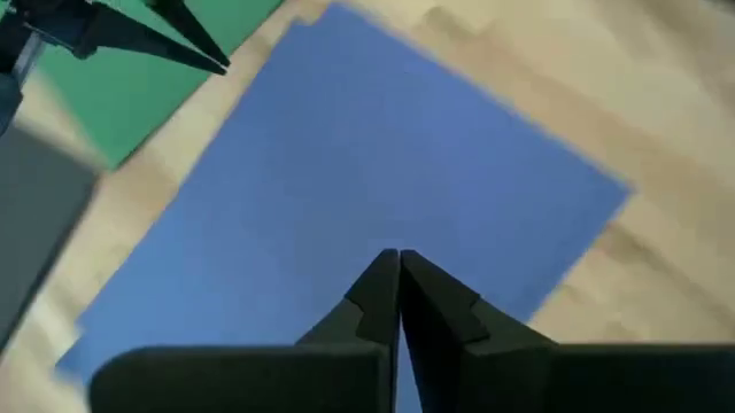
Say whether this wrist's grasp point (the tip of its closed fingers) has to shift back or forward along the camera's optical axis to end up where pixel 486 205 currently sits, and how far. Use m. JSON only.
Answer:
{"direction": "forward", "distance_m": 0.113}

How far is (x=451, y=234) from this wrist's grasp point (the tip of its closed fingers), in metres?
0.122

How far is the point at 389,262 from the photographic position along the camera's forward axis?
0.310ft

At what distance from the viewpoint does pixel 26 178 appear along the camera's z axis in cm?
31.3

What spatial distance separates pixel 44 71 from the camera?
328 mm

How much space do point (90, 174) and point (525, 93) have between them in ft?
1.089

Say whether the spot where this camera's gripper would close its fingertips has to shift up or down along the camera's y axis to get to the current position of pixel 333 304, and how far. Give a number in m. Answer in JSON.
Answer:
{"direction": "down", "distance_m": 0.042}

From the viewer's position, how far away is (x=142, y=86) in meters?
0.300

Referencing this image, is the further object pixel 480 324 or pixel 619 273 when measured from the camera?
pixel 619 273

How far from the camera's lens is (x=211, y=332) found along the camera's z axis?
250 mm

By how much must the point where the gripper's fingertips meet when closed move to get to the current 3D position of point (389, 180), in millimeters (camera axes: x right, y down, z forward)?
(3, -36, 130)

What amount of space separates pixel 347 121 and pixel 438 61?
0.072 metres

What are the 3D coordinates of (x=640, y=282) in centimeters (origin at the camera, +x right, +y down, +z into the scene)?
(14.7, 4.0, 19.9)

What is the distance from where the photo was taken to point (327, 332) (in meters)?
0.061

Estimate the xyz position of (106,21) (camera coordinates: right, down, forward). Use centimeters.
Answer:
(-13.2, -9.4, 18.6)

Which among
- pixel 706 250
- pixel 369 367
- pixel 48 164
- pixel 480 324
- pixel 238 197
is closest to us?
pixel 369 367

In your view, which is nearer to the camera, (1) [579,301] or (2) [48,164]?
(1) [579,301]

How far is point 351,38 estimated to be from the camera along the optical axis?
0.863 ft

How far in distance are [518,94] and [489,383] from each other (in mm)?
219

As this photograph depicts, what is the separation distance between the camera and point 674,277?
7.72 inches

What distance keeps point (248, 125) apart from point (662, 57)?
0.871 feet

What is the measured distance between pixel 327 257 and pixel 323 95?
0.112 meters

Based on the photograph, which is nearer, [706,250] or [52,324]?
[706,250]

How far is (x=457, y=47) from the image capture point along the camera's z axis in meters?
0.245

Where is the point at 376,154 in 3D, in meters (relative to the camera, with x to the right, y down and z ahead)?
(0.005, -0.035, 0.244)

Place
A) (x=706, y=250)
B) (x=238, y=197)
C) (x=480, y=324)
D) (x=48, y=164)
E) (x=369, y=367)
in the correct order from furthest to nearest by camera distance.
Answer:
1. (x=48, y=164)
2. (x=238, y=197)
3. (x=706, y=250)
4. (x=480, y=324)
5. (x=369, y=367)

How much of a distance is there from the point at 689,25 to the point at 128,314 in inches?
16.04
